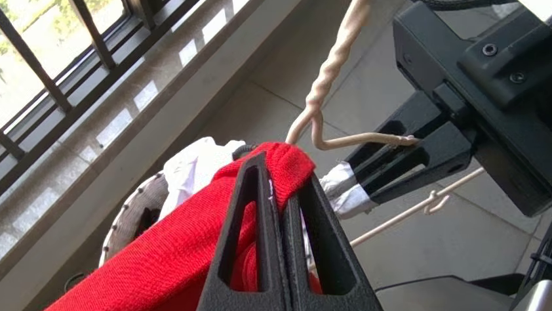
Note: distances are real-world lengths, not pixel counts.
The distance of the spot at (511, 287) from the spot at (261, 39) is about 86 centimetres.
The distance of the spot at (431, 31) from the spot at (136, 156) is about 87 centimetres.
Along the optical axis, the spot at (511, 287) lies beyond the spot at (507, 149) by 58 centimetres.
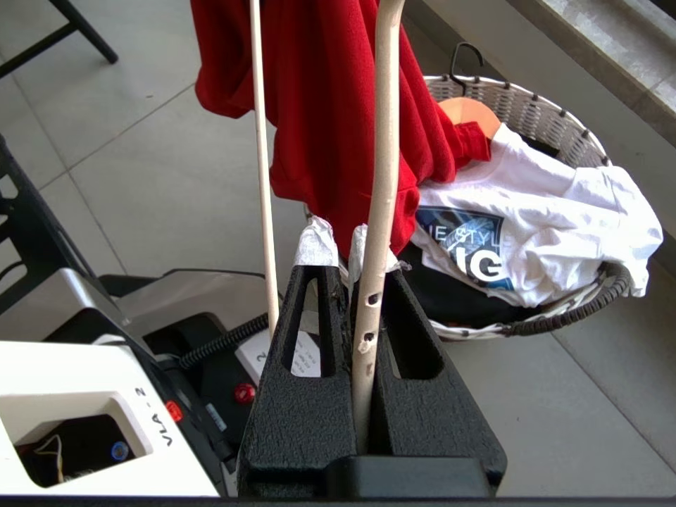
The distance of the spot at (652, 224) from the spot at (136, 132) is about 101 centimetres.
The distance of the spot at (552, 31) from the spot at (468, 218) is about 39 centimetres.
